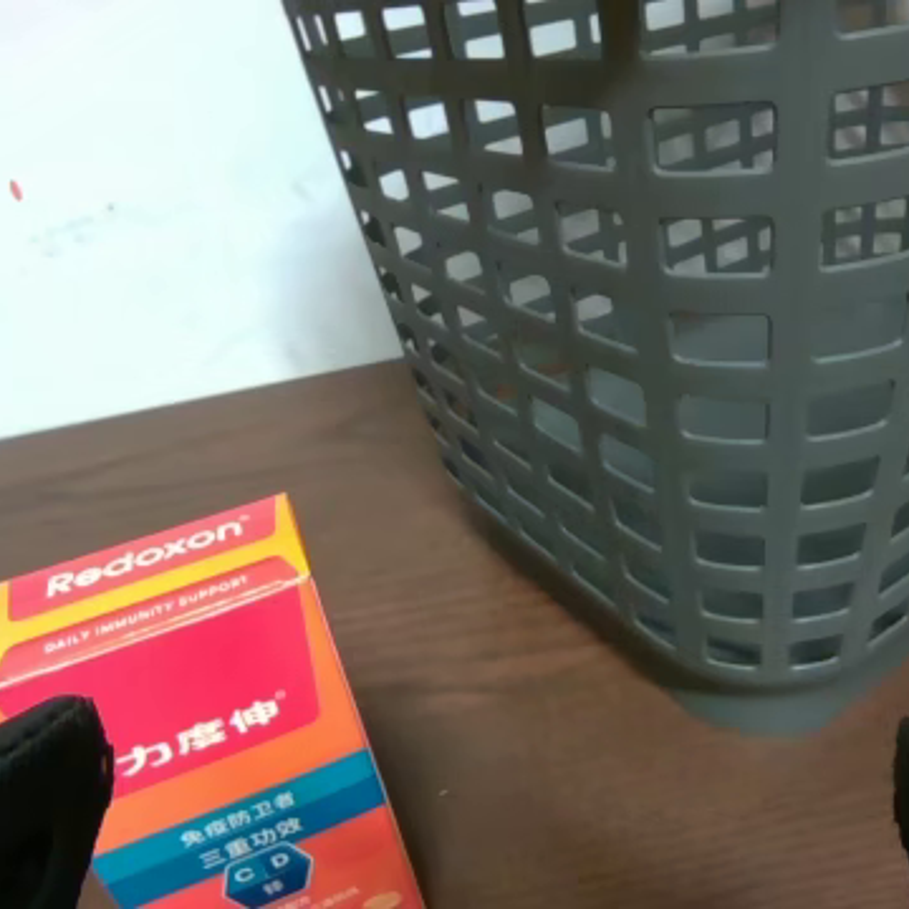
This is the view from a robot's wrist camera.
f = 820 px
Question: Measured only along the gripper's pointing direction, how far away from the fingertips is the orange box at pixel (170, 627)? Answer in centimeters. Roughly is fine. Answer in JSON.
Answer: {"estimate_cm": 6}

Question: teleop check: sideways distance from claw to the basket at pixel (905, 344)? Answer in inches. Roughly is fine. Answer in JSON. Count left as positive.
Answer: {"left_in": -3}

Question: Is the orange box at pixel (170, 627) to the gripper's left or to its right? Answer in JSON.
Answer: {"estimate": "left"}

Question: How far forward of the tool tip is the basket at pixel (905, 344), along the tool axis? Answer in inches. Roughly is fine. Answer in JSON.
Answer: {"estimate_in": 4}

